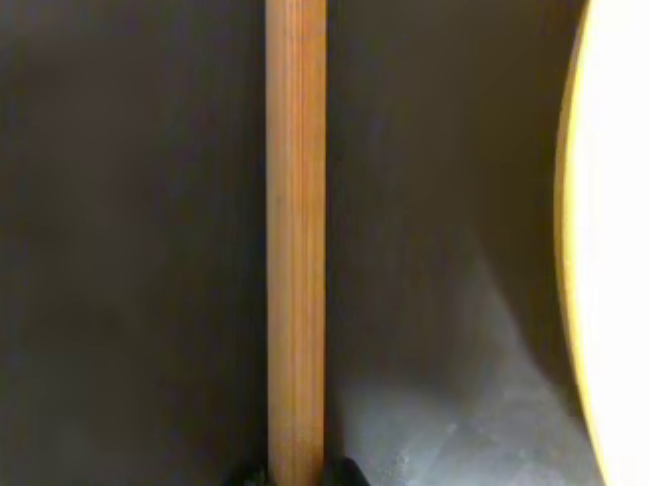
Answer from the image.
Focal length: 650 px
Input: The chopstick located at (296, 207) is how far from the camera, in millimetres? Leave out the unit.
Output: 86
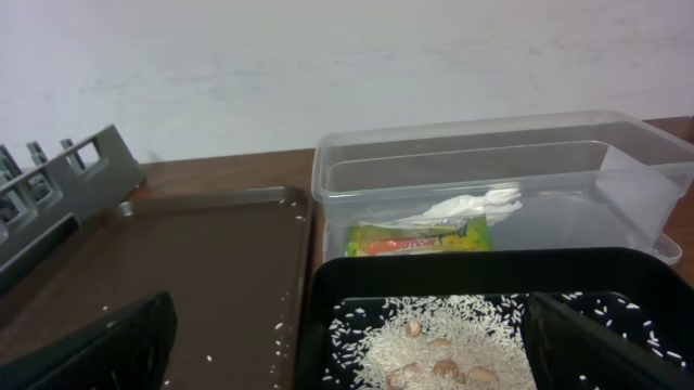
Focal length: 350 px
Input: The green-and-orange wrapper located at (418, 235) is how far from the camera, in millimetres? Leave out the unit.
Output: 323
